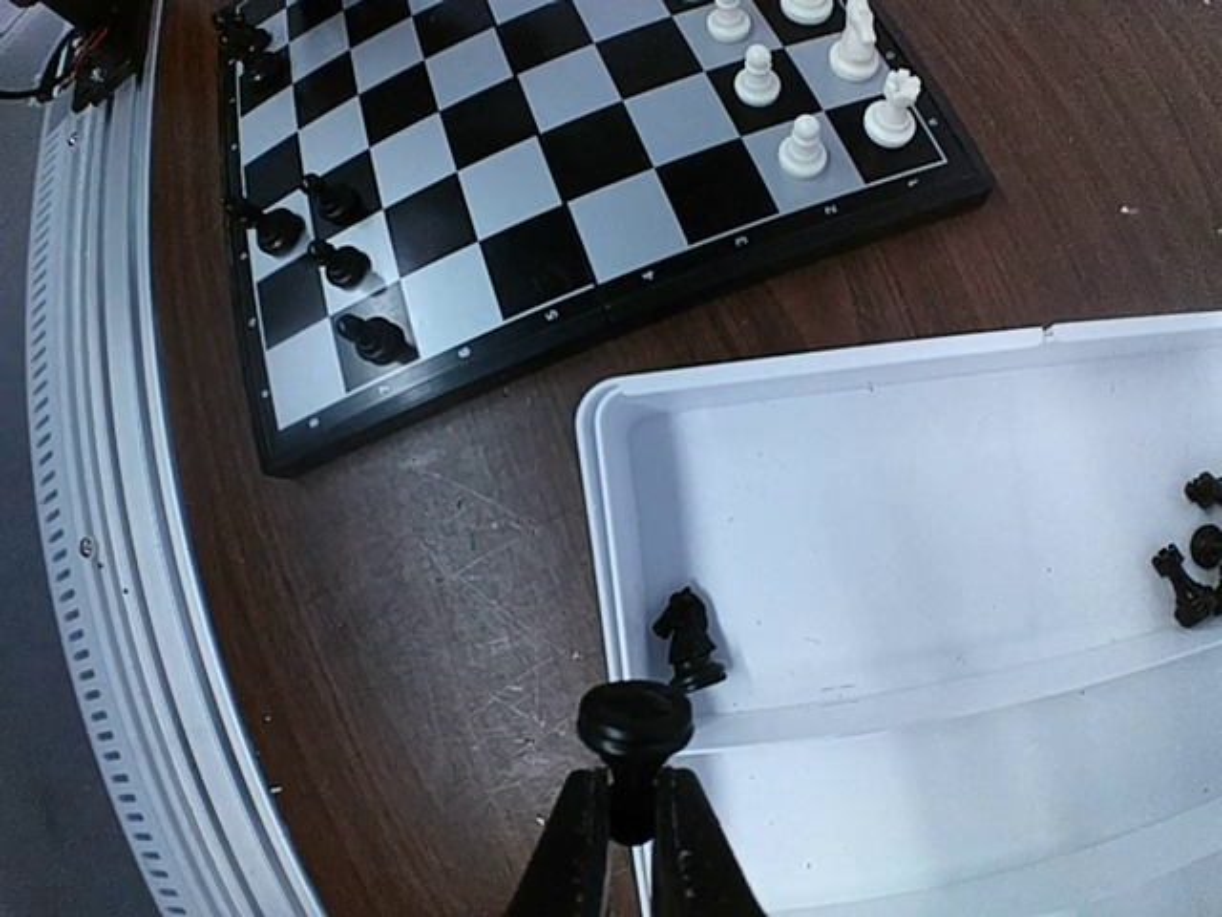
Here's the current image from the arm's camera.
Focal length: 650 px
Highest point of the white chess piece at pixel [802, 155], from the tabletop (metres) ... 0.039
